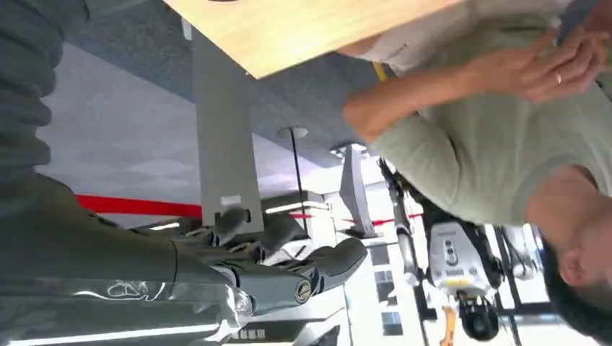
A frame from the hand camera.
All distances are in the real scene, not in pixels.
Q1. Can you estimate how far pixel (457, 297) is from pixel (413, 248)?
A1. Roughly 1.0ft in a straight line.

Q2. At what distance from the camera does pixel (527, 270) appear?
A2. 3.8ft or so.

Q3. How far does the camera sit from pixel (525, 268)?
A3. It's 3.8ft away.

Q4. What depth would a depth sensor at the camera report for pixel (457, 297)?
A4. 4.4ft.

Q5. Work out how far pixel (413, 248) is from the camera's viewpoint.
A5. 5.2ft, roughly.

